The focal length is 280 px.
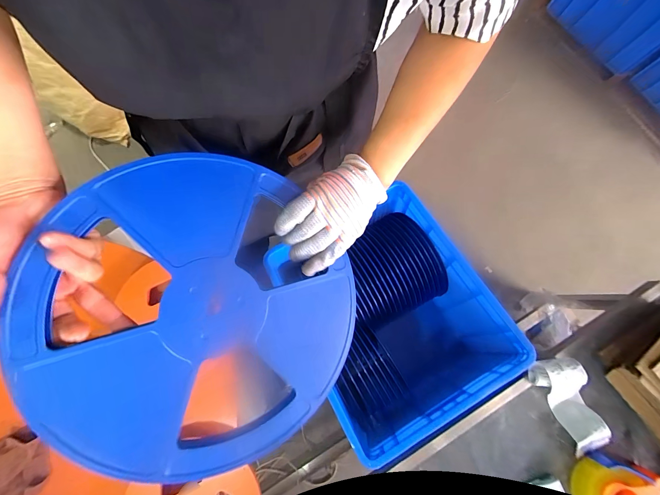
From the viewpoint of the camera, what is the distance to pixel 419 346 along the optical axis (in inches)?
39.51

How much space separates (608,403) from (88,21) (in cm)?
107.6

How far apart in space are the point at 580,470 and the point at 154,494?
3.069 ft

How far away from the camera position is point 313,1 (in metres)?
0.168

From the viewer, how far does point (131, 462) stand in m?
0.252

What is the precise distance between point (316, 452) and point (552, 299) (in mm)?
1029

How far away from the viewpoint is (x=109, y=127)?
1.203m

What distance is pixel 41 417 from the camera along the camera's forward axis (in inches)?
9.07

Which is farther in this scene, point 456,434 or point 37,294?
point 456,434

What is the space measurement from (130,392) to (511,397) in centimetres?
79.2

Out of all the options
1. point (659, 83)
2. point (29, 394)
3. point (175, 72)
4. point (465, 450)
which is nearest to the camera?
point (175, 72)

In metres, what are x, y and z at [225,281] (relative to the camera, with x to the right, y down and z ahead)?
(-0.111, 0.036, 0.297)

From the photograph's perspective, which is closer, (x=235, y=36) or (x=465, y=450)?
(x=235, y=36)

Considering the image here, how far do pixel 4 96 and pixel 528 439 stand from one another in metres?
1.042

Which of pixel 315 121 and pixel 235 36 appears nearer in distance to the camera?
pixel 235 36

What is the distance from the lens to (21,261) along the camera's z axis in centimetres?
23.6

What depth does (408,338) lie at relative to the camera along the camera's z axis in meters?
1.021

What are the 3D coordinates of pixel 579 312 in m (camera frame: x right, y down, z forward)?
(0.856, 0.222, 0.963)

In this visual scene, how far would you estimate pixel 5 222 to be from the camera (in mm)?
239

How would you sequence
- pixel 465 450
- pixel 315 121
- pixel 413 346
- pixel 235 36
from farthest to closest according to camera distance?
pixel 413 346 > pixel 465 450 > pixel 315 121 > pixel 235 36

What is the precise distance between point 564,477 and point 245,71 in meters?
0.997

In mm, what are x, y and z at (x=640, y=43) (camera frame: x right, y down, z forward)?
(1342, -883, 1214)

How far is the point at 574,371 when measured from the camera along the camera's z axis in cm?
64.1
